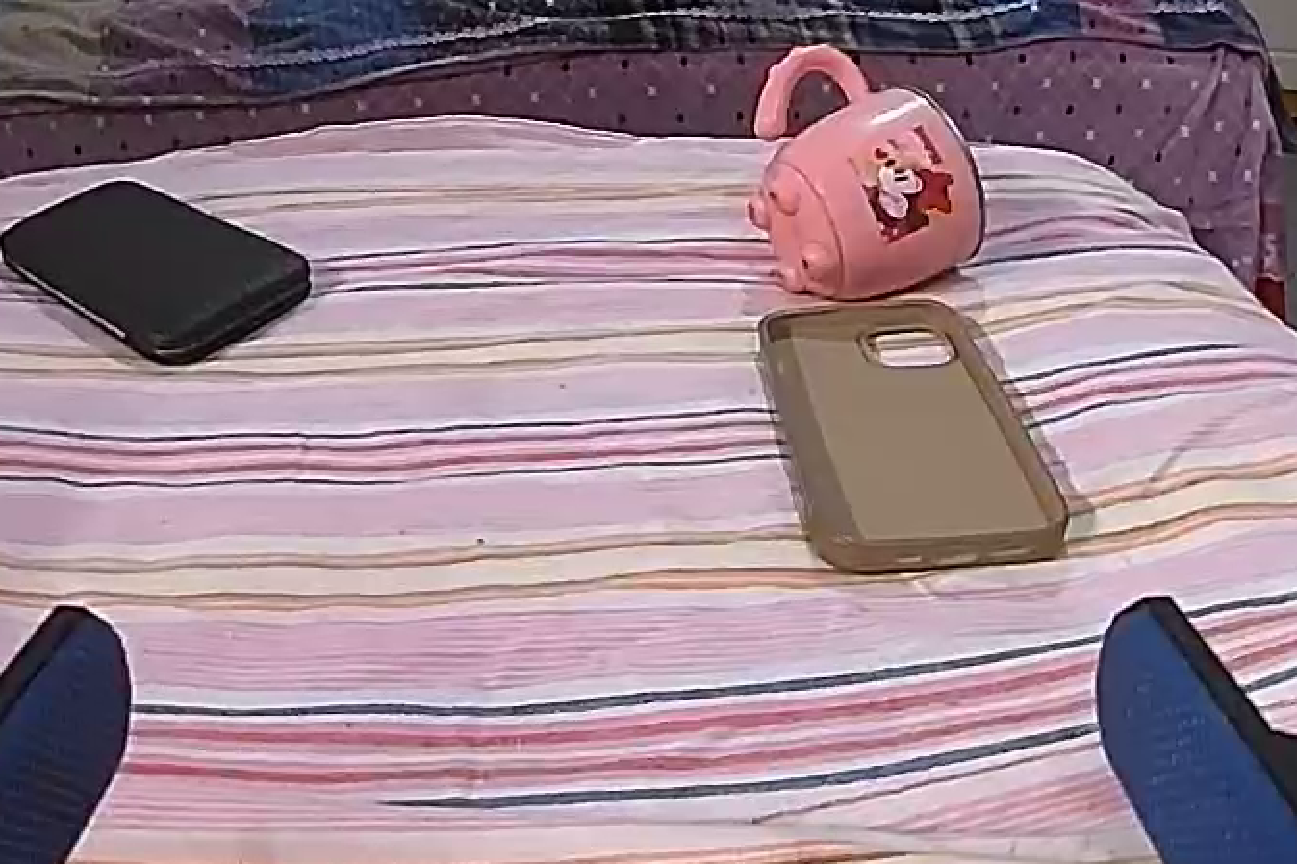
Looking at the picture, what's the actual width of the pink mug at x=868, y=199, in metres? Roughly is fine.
Roughly 0.09 metres
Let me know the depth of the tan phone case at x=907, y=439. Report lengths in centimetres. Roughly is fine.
Roughly 37 centimetres
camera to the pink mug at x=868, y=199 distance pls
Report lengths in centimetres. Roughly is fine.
Roughly 44 centimetres
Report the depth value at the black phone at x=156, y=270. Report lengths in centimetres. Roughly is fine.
Roughly 48 centimetres
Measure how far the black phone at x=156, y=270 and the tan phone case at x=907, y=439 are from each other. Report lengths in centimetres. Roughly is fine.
Roughly 31 centimetres
